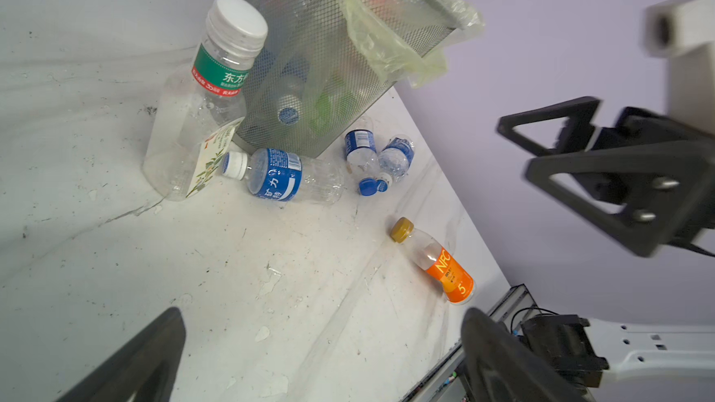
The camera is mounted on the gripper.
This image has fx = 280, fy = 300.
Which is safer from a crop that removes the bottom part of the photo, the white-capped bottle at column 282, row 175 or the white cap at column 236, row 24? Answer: the white cap
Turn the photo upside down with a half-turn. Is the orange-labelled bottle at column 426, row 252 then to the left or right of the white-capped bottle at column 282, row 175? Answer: left
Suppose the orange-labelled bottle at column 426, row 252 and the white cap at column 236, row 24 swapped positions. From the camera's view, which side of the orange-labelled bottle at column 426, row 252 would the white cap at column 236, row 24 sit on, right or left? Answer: right
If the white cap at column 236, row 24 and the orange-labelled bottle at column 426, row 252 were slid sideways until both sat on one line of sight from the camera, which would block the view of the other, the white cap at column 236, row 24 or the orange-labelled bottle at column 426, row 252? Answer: the white cap
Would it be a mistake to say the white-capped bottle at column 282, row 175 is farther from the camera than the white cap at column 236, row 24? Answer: no
